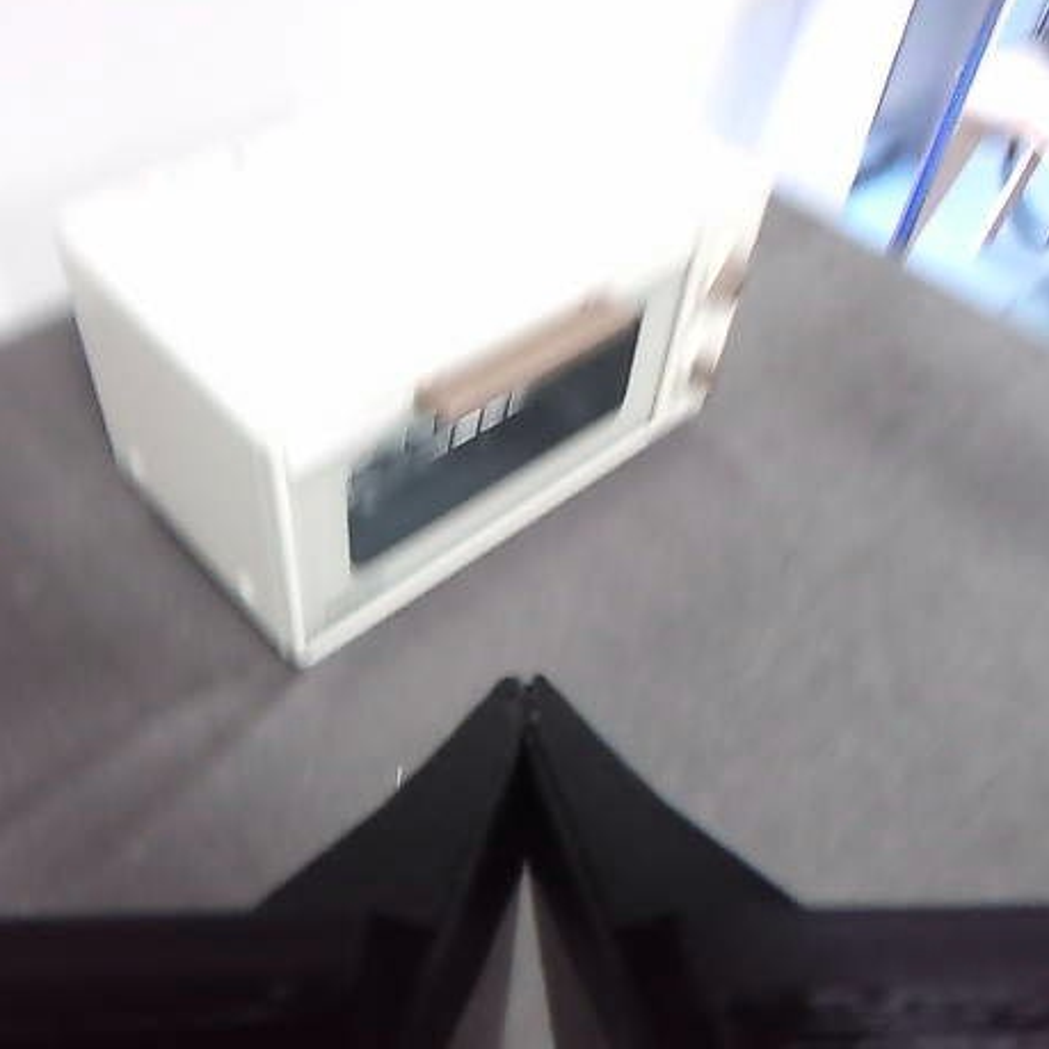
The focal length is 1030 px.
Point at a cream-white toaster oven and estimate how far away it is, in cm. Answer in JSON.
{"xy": [371, 341], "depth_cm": 51.1}
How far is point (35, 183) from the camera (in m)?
0.728
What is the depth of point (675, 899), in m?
0.079
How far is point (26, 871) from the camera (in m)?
0.536
